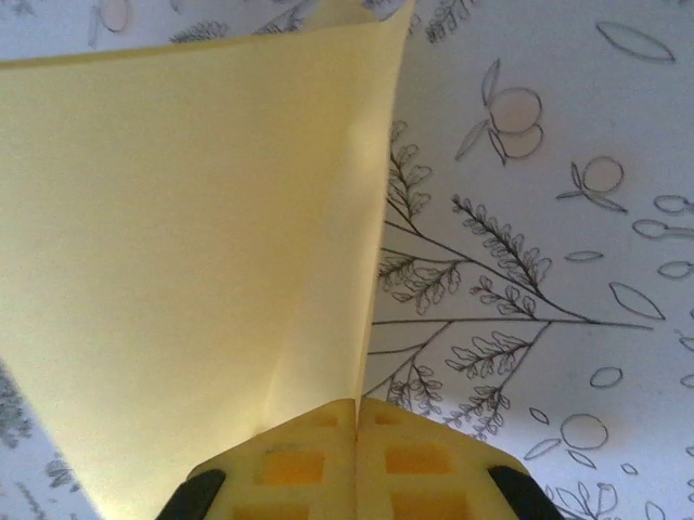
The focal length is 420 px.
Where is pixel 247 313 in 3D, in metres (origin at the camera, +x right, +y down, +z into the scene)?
(-0.027, 0.014, 0.110)

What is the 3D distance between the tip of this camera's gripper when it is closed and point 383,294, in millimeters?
29

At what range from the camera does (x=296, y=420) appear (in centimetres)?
8.0

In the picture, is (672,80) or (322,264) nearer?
(672,80)

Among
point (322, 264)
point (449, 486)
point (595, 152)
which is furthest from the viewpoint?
point (322, 264)

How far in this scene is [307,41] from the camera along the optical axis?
0.090 m

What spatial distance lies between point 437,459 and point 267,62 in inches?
3.36

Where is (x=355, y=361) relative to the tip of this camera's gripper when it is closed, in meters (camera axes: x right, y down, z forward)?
(0.000, -0.010, 0.011)

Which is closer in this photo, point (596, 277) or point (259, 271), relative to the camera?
point (596, 277)

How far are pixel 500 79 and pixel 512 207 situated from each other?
0.025 m

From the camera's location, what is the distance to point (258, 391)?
0.117 metres

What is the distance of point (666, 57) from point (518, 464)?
73 mm

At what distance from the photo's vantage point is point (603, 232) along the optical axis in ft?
0.268

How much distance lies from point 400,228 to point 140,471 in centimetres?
10.8

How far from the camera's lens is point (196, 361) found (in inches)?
4.54

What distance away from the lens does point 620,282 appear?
0.083 m

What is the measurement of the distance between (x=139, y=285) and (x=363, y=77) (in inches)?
2.95

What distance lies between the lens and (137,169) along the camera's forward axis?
9.9cm

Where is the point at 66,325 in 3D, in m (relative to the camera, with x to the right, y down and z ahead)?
(-0.074, 0.017, 0.109)

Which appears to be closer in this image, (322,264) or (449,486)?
(449,486)

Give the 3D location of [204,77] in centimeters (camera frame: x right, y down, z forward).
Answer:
(-3.2, -4.0, 9.2)

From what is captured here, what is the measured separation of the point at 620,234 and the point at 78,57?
0.449 feet

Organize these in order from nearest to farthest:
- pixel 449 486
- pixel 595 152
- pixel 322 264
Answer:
pixel 449 486, pixel 595 152, pixel 322 264

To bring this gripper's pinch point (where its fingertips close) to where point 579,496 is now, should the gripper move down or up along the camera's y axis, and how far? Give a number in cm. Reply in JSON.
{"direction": "down", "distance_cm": 1.8}

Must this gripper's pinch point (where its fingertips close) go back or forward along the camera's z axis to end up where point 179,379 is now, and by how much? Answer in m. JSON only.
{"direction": "forward", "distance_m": 0.023}

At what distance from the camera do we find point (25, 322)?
0.351 ft

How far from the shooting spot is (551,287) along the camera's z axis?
8.7 cm
